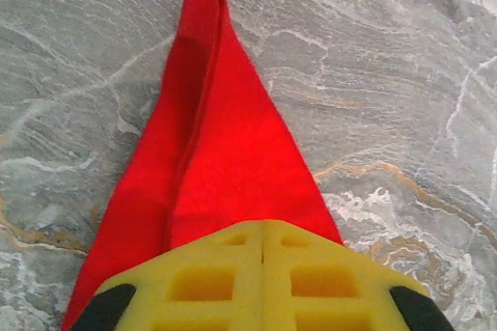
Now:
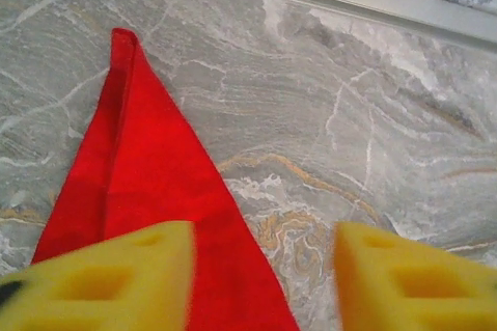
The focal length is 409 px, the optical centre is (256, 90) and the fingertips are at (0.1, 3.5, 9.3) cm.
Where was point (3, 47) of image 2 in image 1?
out of view
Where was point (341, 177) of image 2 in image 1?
[462, 194]
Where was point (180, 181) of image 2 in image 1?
[268, 198]
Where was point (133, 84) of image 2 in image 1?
[217, 58]
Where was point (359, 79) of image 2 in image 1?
[489, 66]
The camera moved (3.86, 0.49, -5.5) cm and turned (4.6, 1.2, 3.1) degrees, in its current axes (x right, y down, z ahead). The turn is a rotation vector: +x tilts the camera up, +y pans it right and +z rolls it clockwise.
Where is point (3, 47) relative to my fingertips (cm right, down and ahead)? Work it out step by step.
In image 1: out of view, so can't triangulate
Depth ≈ 17.9 cm
Right of the camera = (x − centre x) × depth / focal length = (3 − 256) × 17.9 / 409 = -11.1 cm
Down from the camera = (y − centre y) × depth / focal length = (47 − 90) × 17.9 / 409 = -1.9 cm
Offset = (right, down, depth) − fingertips = (-11.1, -1.9, 17.9) − (0.1, 3.5, 9.3) = (-11.2, -5.4, 8.6) cm
Would closing now pinch that exact spot? no
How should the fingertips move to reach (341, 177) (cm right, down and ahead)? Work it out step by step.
In image 1: (462, 194)
Lens distortion: small
Without the rotation = (462, 194) rotated by (-4.6, -1.2, -3.1) degrees = (462, 217)
Parallax in x = 462 − 341 = 121 px
Pixels from centre = 462 − 256 = 206 px
Depth = (focal length × move right − pixels from centre × move ahead) / parallax = (409 × 3.86 − 206 × (-5.5)) / 121 = (1578.74 − (-1133)) / 121 = 2711.74 / 121 = 22.4 cm
Right of the camera = (x − centre x) × depth / focal length = (341 − 256) × 22.4 / 409 = 4.7 cm
Down from the camera = (y − centre y) × depth / focal length = (177 − 90) × 22.4 / 409 = 4.8 cm
Offset = (right, down, depth) − fingertips = (4.7, 4.8, 22.4) − (0.1, 3.5, 9.3) = (4.6, 1.3, 13.1) cm
Would closing now pinch that exact spot? no
